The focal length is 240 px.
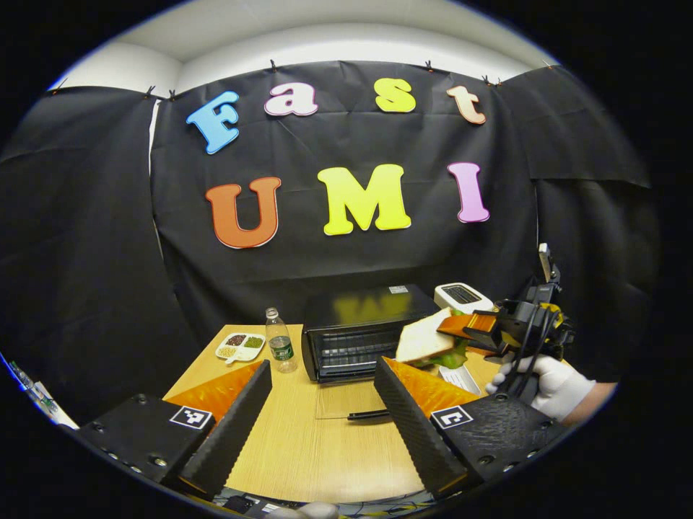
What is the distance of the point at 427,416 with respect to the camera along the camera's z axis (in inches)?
2.91

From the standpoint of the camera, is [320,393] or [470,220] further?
[470,220]

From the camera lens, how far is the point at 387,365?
5.09 inches

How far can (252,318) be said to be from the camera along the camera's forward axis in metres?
0.84

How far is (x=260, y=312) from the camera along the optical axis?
838mm

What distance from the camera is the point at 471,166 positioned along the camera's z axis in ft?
2.63

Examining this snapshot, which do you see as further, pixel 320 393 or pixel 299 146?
pixel 299 146

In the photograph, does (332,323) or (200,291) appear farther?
(200,291)

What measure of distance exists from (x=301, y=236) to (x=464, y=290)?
59.1 cm

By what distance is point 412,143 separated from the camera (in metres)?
0.80

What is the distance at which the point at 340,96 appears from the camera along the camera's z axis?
723 millimetres

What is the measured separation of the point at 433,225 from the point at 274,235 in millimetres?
608

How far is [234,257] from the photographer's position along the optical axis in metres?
0.80

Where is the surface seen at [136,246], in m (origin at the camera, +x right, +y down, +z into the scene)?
(-0.797, -0.068, 0.604)

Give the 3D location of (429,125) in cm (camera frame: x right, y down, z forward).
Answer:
(37.1, -65.2, 78.3)

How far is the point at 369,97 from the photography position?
0.73 metres

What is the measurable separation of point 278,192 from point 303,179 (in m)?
0.11

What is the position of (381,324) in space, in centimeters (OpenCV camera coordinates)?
(7.4, 15.0, 45.3)

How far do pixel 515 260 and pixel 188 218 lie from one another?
54.40 inches

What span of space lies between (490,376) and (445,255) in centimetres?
56.9

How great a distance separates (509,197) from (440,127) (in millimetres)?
448
